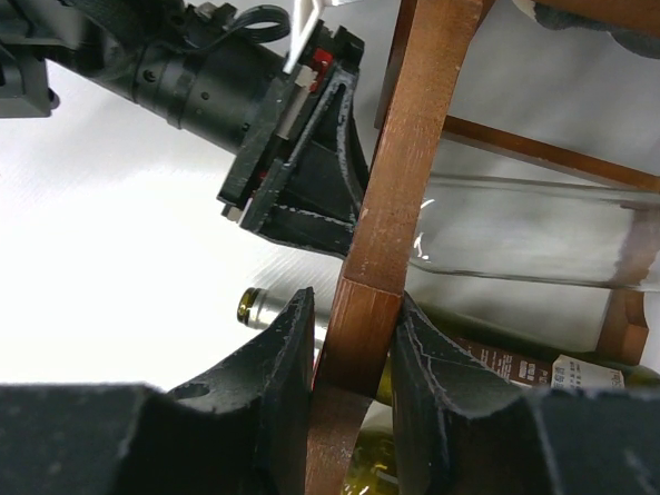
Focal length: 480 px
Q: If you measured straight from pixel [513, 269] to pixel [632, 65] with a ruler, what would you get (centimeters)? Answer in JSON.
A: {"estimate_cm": 18.8}
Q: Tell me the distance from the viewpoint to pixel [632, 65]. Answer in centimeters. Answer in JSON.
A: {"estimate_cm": 36.0}
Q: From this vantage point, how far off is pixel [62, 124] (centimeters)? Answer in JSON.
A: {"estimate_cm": 38.1}
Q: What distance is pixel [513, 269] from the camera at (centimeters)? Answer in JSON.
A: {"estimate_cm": 35.5}
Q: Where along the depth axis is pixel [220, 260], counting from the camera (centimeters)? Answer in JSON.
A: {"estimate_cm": 38.0}
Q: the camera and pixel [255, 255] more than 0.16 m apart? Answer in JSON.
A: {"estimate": true}
